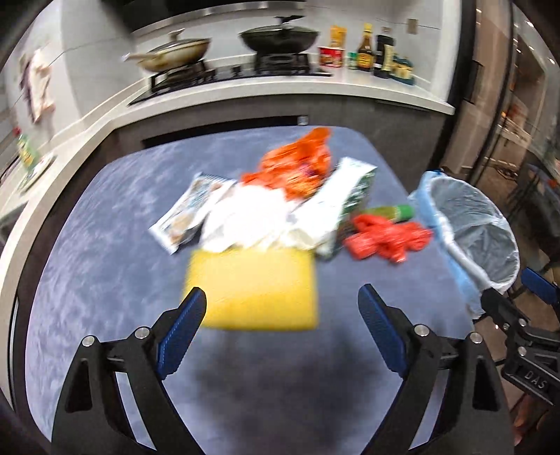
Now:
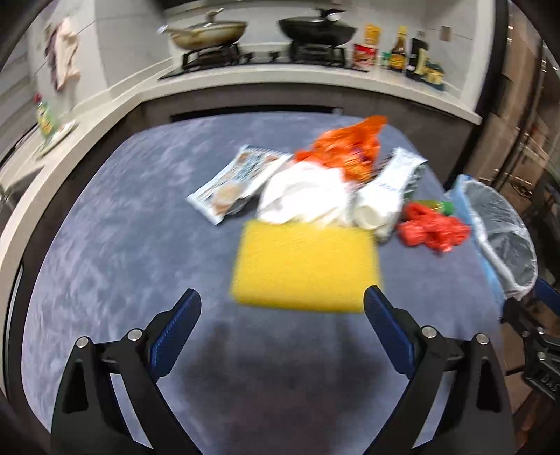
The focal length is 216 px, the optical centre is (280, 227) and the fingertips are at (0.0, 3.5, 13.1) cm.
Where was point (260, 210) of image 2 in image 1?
[203, 240]
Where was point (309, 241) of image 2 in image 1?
[247, 266]
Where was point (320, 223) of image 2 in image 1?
[260, 247]
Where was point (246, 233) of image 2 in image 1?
[192, 263]
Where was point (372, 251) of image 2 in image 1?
[310, 271]
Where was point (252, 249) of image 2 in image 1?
[196, 278]
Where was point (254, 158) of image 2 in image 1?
[204, 186]
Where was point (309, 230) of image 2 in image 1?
[248, 255]
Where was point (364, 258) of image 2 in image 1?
[301, 278]
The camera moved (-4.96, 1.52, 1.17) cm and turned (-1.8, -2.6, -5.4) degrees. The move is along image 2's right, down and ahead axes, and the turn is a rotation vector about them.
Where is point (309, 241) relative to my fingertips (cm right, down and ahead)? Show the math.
In image 1: (247, 266)
Lens distortion: small
With the camera's turn undone = (247, 266) rotated by (1.8, 2.6, 5.4) degrees = (254, 256)
Disparity in x = 254 - 309 = -55 px
Pixels from centre = 254 - 280 = -26 px
Depth = (focal length · move right - pixels from centre · move ahead) / disparity = (216 · (-4.96) - (-26) · 1.17) / (-55) = (-1071.36 - (-30.42)) / (-55) = -1040.94 / (-55) = 18.9 cm
Right of the camera = (x - centre x) · depth / focal length = (309 - 280) · 18.9 / 216 = 2.5 cm
Down from the camera = (y - centre y) · depth / focal length = (241 - 227) · 18.9 / 216 = 1.2 cm
Offset = (right, down, depth) - fingertips = (2.5, 1.2, 18.9) - (0.0, 3.5, 13.1) = (2.5, -2.3, 5.8) cm
Would the fingertips close on that exact spot? no
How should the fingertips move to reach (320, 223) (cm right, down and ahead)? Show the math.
In image 1: (260, 247)
Lens distortion: small
With the camera's turn undone = (260, 247) rotated by (1.8, 2.6, 5.4) degrees = (268, 239)
Disparity in x = 268 - 320 = -52 px
Pixels from centre = 268 - 280 = -12 px
Depth = (focal length · move right - pixels from centre · move ahead) / disparity = (216 · (-4.96) - (-12) · 1.17) / (-52) = (-1071.36 - (-14.04)) / (-52) = -1057.32 / (-52) = 20.3 cm
Right of the camera = (x - centre x) · depth / focal length = (320 - 280) · 20.3 / 216 = 3.8 cm
Down from the camera = (y - centre y) · depth / focal length = (223 - 227) · 20.3 / 216 = -0.4 cm
Offset = (right, down, depth) - fingertips = (3.8, -0.4, 20.3) - (0.0, 3.5, 13.1) = (3.8, -3.9, 7.2) cm
Would the fingertips close on that exact spot? no
